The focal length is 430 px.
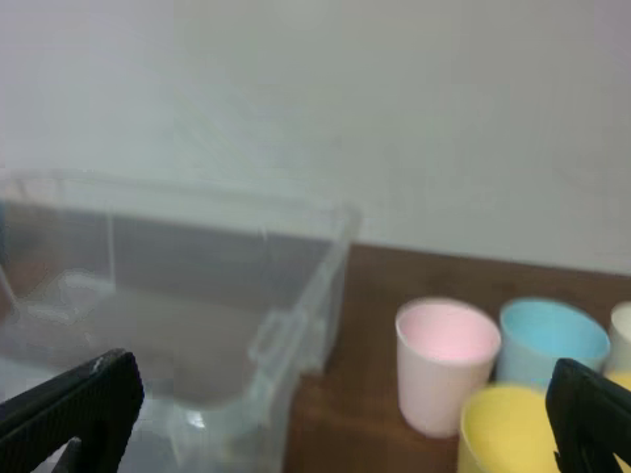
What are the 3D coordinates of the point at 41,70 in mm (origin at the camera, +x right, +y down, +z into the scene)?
(-412, -251, 660)

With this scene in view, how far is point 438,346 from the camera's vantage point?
349mm

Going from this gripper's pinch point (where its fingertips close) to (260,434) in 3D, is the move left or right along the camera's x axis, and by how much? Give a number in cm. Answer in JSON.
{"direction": "left", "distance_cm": 3.2}

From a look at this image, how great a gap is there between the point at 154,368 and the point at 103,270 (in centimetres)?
17.8

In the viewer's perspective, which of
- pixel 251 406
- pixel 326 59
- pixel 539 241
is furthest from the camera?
pixel 539 241

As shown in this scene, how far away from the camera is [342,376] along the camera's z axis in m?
0.391

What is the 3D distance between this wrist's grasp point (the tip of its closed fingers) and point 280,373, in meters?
0.121

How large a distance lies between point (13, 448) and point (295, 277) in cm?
36.0

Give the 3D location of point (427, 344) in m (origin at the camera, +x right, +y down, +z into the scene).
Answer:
(0.093, 0.090, 0.348)

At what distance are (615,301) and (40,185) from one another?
688 millimetres

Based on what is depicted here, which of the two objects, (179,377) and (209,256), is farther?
(209,256)

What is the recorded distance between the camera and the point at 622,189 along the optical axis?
1.715ft

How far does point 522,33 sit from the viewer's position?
18.90 inches

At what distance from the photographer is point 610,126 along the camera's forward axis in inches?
19.59

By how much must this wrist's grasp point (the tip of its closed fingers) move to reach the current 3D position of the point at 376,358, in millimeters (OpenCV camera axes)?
(55, 84, 319)

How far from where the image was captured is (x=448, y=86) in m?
0.515

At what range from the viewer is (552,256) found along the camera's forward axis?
57.9 centimetres

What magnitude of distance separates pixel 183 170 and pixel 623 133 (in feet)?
1.972

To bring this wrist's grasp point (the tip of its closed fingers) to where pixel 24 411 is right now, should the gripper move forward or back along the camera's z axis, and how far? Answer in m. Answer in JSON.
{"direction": "back", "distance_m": 0.022}

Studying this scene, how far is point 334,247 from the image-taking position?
33.5 centimetres

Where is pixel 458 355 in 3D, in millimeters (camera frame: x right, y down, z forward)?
(117, 97, 343)

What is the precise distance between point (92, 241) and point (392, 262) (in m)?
0.378

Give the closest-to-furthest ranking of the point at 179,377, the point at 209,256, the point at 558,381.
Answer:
the point at 558,381
the point at 179,377
the point at 209,256

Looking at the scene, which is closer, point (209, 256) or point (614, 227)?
point (209, 256)

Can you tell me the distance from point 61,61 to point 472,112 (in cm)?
59.3

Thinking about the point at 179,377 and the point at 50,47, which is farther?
the point at 50,47

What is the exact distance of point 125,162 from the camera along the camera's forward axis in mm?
684
